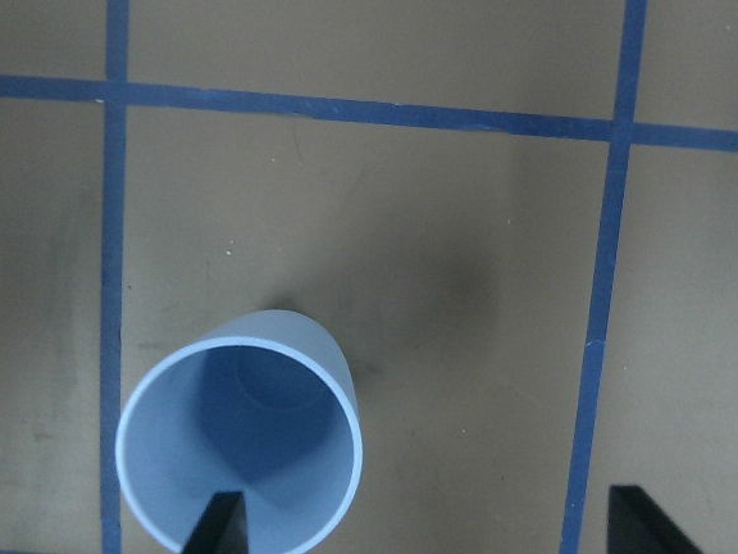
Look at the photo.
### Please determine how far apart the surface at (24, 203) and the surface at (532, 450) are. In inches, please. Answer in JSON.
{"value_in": 10.7}

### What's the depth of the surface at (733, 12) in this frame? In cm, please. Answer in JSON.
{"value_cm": 26.7}

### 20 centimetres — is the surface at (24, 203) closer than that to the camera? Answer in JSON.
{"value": false}

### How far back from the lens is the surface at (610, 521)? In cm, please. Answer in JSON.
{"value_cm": 14.2}

